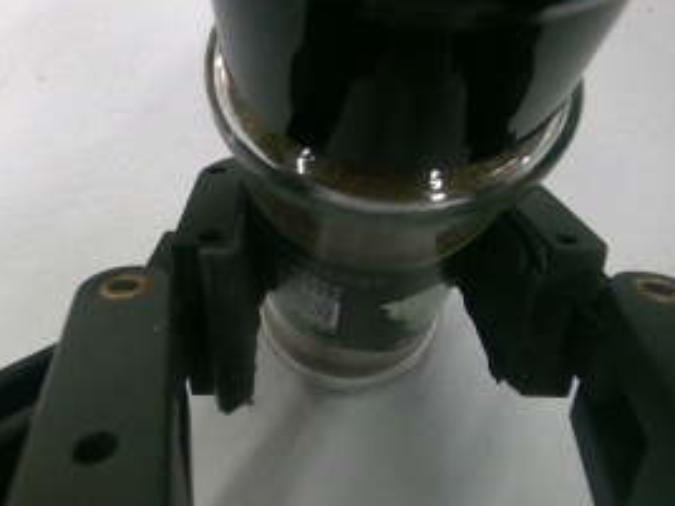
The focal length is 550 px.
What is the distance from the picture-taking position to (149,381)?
2.39 inches

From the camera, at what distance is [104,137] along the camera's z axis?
0.147m

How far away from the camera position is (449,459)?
0.114m

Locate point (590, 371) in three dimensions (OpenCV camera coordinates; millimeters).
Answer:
(38, 18, 82)

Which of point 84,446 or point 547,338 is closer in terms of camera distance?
point 84,446

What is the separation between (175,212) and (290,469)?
6.9 cm

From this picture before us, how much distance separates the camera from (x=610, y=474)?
72 mm

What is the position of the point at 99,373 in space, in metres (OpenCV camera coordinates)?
(-0.027, 0.014, 0.061)

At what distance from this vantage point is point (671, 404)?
59 mm

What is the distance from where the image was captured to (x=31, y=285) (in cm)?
12.7

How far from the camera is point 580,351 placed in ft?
0.279

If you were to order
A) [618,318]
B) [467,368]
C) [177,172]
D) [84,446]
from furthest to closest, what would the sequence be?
[177,172] > [467,368] > [618,318] > [84,446]

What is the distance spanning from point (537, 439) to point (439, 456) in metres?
0.022

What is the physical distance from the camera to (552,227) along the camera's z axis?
0.088 metres

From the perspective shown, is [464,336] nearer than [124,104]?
Yes

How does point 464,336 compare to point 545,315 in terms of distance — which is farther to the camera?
point 464,336

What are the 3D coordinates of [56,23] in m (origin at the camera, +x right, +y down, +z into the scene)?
(-0.087, -0.071, 0.166)

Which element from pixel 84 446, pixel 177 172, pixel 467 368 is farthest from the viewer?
pixel 177 172

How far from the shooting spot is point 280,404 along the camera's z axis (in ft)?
0.387

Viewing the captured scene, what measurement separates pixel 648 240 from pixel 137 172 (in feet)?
0.440

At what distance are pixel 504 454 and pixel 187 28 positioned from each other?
0.486 feet

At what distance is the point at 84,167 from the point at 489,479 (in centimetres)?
12.4
